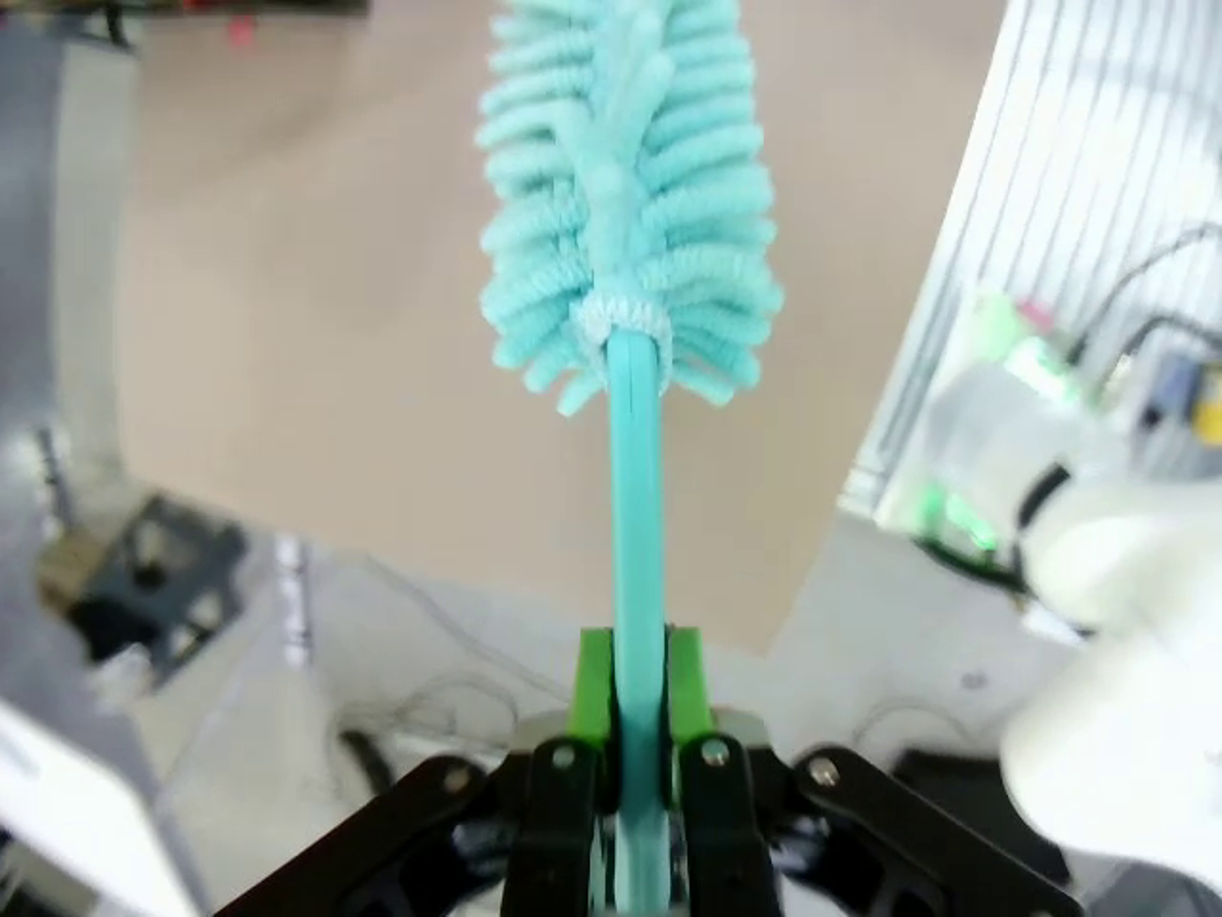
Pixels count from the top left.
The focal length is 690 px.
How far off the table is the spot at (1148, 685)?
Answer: 22.9 cm.
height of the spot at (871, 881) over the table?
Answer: 38.9 cm.
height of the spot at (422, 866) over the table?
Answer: 39.0 cm.
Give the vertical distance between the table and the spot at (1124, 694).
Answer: 22.4 cm.
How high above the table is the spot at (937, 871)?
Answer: 39.5 cm.
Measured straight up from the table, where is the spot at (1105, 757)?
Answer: 24.1 cm.
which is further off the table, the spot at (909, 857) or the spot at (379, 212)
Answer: The spot at (909, 857).
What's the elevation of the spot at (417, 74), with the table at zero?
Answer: 0.0 cm.
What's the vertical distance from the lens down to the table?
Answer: 44.1 cm.
